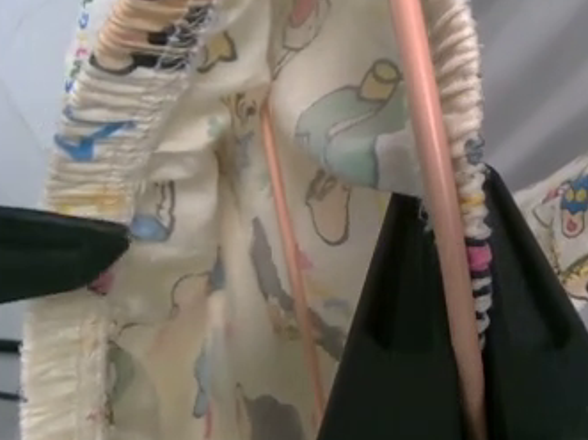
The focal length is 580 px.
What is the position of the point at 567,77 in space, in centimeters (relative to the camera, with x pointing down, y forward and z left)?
(-29.0, 108.1, -55.3)

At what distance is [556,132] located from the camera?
1143 mm

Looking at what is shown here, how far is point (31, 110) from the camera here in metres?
1.23

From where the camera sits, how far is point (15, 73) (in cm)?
124.7

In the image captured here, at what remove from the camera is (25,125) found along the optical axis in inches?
47.71

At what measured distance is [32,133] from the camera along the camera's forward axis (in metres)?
1.21

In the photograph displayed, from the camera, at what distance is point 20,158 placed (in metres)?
1.19

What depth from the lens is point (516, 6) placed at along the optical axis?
44.06 inches

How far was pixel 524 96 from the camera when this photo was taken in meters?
1.19

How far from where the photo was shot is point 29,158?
1189mm
